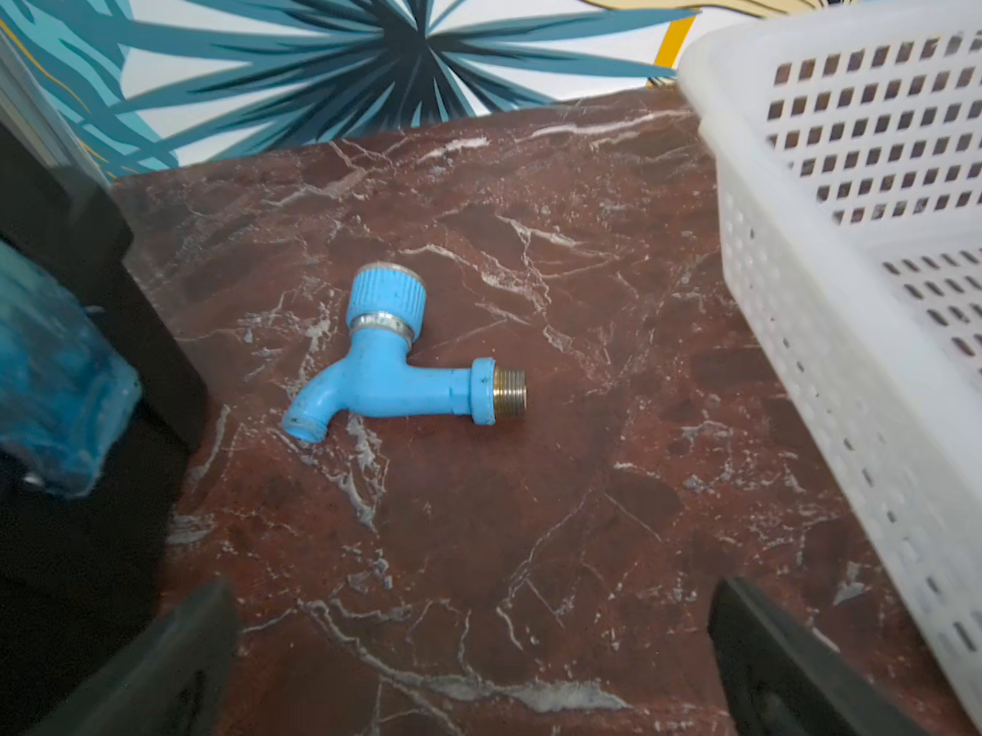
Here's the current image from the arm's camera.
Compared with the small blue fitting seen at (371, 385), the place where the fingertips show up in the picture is lower.
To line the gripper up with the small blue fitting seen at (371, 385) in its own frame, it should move 4 cm left and 4 cm down.
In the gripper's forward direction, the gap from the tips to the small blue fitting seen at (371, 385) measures 12 cm.
